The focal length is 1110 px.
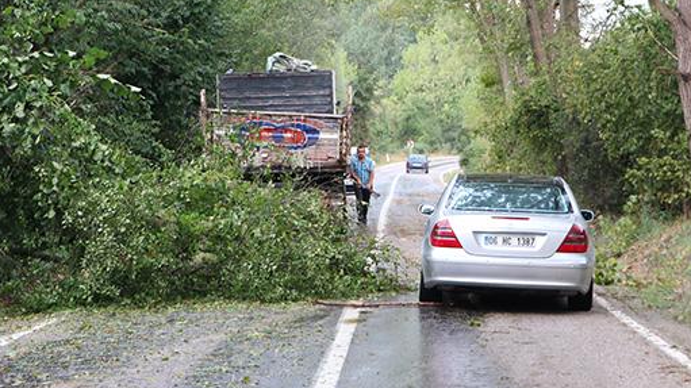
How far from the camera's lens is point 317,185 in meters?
19.9

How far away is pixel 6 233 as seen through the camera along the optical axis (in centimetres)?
1447

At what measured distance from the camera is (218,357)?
9.38 meters

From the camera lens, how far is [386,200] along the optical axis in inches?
1486

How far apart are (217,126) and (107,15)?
627 centimetres

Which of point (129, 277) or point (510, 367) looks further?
point (129, 277)

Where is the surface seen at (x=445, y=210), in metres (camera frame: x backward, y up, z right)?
(-12.23, -0.18, 1.10)

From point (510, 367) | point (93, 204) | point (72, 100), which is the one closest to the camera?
point (510, 367)

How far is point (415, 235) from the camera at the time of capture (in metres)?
23.1

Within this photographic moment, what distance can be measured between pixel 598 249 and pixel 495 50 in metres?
20.9

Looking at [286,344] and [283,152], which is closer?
[286,344]

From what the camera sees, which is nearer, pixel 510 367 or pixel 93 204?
pixel 510 367

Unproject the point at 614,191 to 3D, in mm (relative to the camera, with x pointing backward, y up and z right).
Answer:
(-25126, 61, 6092)

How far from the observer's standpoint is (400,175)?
66.0 metres

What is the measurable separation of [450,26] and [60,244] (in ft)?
185

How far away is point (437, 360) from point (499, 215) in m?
3.05

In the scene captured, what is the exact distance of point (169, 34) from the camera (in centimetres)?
2660

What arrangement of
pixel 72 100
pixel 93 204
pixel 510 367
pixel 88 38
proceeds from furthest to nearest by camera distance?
pixel 88 38
pixel 72 100
pixel 93 204
pixel 510 367

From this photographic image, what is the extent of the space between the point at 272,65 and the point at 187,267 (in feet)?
40.1

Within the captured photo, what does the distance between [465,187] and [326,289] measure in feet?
7.08

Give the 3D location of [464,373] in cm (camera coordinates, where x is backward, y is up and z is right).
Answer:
(-864, -140, 92)

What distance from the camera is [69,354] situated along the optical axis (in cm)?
968

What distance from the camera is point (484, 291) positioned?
1207cm
